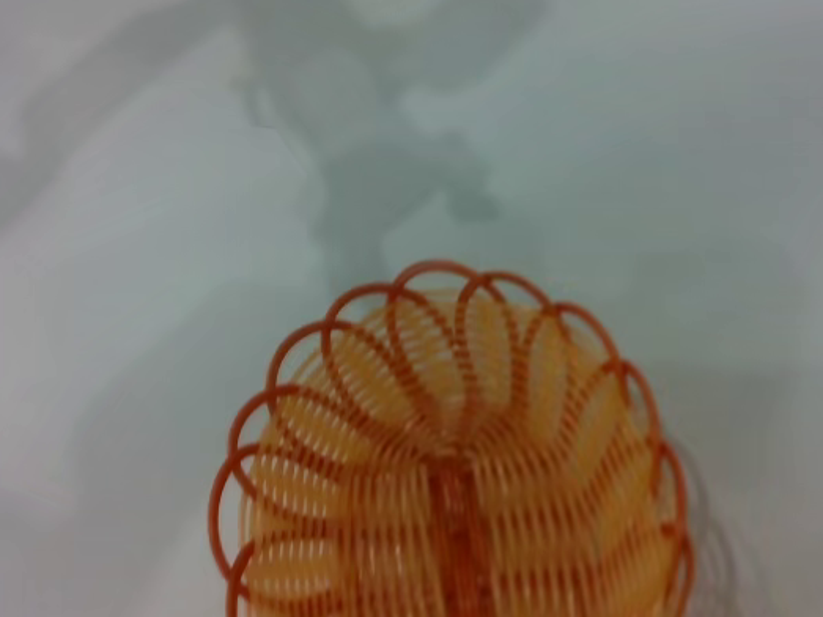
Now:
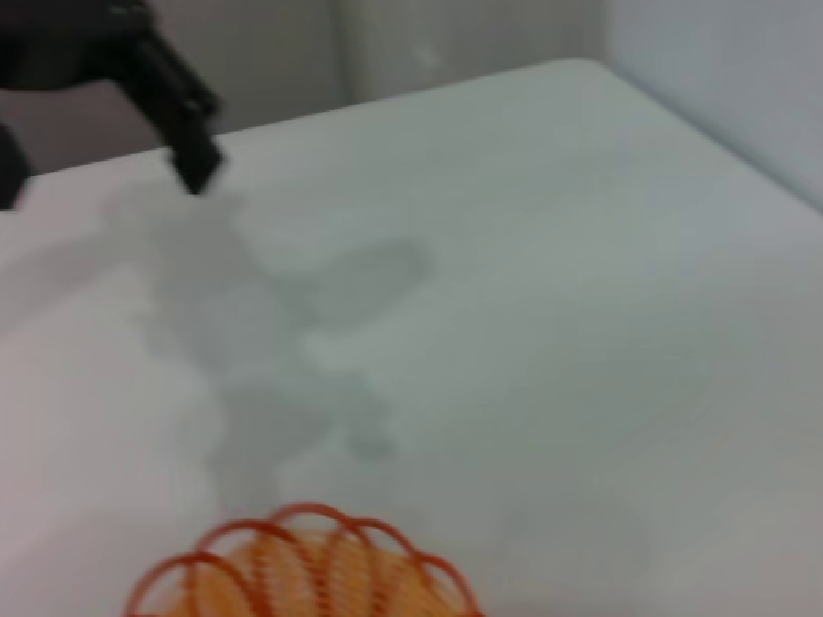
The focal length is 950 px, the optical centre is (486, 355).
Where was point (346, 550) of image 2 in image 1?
[479, 307]
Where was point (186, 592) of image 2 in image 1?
[324, 360]
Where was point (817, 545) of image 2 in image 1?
out of view
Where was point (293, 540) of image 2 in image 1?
[424, 301]
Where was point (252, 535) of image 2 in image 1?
[382, 300]
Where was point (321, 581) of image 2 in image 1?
[458, 341]
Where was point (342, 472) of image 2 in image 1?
[466, 232]
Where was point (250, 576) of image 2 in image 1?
[386, 341]
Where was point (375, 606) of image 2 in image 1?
[516, 363]
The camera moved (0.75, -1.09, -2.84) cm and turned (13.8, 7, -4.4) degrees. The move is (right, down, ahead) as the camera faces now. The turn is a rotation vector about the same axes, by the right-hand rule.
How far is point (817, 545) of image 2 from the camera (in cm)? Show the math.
Match in image 1: out of view, so can't triangulate
Depth by eye ≈ 40.7 cm
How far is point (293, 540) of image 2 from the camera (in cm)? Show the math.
Match in image 1: (424, 301)
Lens distortion: small
With the camera's turn undone = (424, 301) rotated by (-13.8, -7, 4.4) degrees = (299, 524)
Parallax in y = 524 - 540 = -16 px
Pixels from centre = 524 - 355 = 169 px
Depth = (focal length × move down - pixels from centre × move ahead) / parallax = (950 × (-1.09) - 169 × (-2.84)) / (-16) = (-1035.5 - (-479.96)) / (-16) = -555.54 / (-16) = 34.7 cm
